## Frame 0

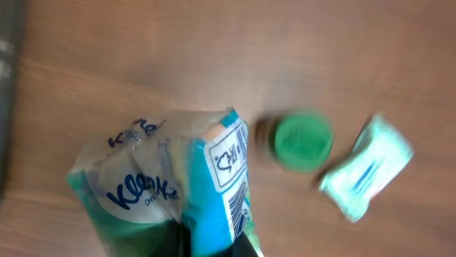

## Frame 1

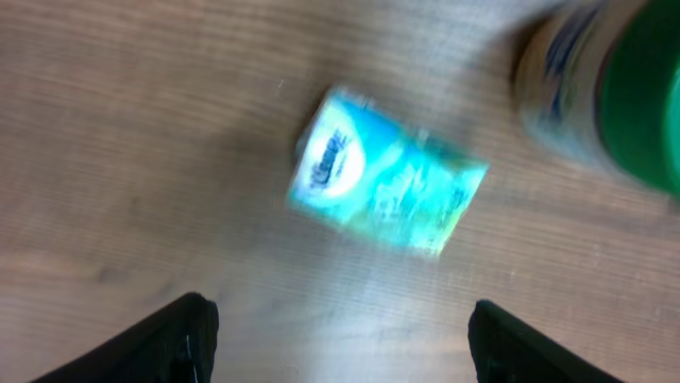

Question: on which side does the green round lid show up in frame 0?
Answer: right

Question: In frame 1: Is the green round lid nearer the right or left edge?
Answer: right

